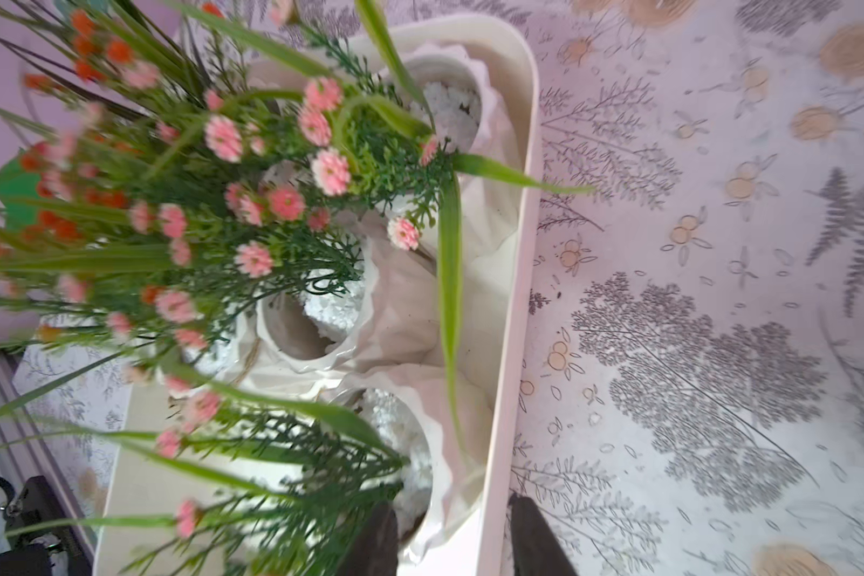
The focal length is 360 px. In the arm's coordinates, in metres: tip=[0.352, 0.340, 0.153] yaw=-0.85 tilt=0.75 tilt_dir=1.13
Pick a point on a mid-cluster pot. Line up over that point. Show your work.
Mid-cluster pot: at (304, 337)
Going straight down, the gripper lands at: (530, 455)
Offset right in the image ≈ -0.124 m
Offset up in the image ≈ 0.064 m
Image right, in the arm's axes = (cos(yaw), sin(yaw)) = (cos(-0.85), sin(-0.85)) = (0.660, -0.751)
Image up, in the arm's axes = (-sin(yaw), cos(yaw)) = (0.751, 0.660)
Move = offset right * image right + offset up * image up = -0.124 * (0.660, -0.751) + 0.064 * (0.751, 0.660) = (-0.034, 0.135) m
New position = tip + move = (0.352, 0.340) + (-0.034, 0.135) = (0.318, 0.475) m
Length of the move = sqrt((-0.034)^2 + 0.135^2) = 0.139 m
Lined up to begin with (within 0.02 m)? 0.139 >= 0.02, so no
